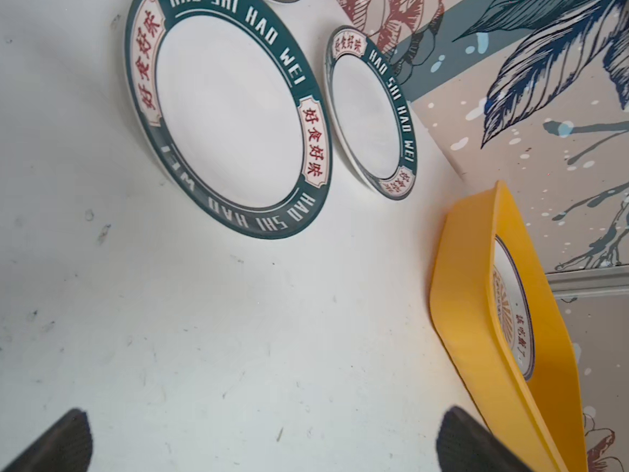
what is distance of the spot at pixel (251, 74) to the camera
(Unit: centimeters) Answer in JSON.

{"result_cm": 26.7}

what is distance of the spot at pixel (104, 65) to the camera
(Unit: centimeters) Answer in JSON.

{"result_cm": 18.0}

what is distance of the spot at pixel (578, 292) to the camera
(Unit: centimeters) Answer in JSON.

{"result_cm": 85.3}

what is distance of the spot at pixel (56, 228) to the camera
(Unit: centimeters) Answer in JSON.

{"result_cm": 15.0}

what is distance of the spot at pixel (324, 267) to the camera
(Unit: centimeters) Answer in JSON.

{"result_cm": 30.4}

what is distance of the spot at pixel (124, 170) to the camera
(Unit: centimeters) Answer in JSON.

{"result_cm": 18.0}

